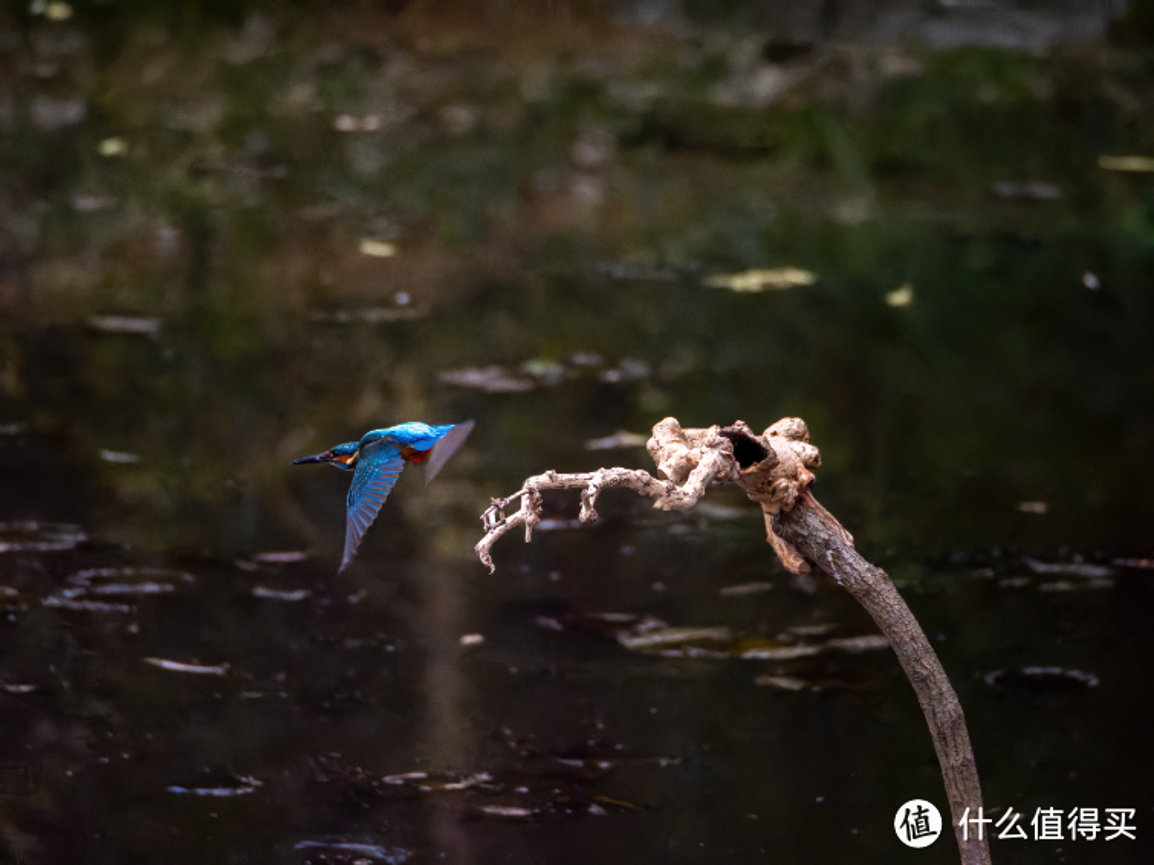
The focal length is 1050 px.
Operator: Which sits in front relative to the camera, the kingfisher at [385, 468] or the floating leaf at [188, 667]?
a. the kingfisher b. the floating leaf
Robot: a
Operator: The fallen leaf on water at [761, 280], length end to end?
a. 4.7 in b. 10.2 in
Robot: a
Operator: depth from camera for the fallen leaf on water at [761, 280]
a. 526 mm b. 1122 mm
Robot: b
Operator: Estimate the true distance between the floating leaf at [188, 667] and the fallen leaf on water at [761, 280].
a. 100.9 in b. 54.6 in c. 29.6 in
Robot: c
